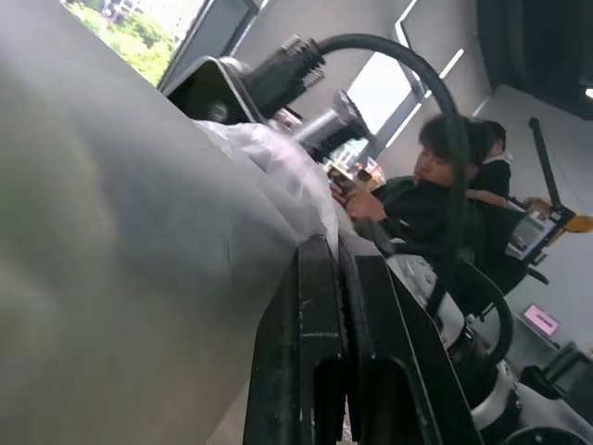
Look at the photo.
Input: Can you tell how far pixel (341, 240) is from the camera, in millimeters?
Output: 84 millimeters
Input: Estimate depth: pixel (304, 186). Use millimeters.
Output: 101 millimeters
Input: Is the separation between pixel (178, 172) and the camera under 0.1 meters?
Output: yep
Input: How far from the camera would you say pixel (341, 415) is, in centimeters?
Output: 6.3 centimeters
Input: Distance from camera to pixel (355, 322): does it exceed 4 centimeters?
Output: yep
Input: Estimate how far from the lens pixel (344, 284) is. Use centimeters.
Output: 7.5 centimeters
